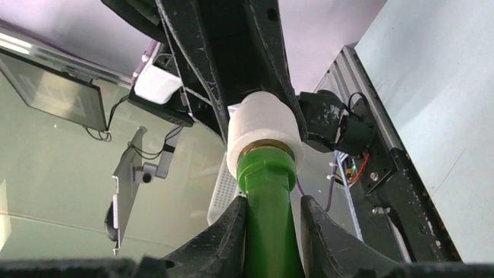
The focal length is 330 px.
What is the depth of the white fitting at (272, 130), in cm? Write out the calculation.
True span ≈ 3.4 cm
Opposite edges: (228, 136), (298, 128)
Span in the image = √((298 - 228)² + (136 - 128)²) = 70 px
Distance from the camera = focal length × true span / span in the image = 330 × 3.4 / 70 = 16.0 cm
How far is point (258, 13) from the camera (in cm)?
20.0
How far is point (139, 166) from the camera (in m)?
0.906
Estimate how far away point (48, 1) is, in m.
0.677
